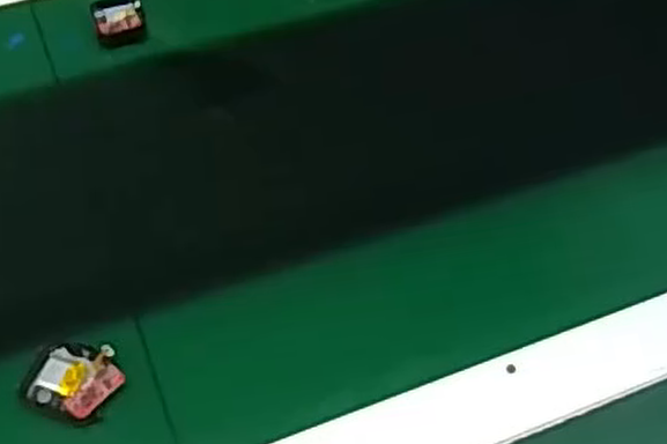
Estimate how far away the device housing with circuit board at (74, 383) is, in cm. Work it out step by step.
Endpoints: (24, 383), (125, 383)
Real size ~ 5.2 cm
Apparent size = 125 - 24 = 101 px
Focal length ~ 860 px
Distance = focal length * real size / apparent size = 860 * 5.2 / 101 = 44.3 cm
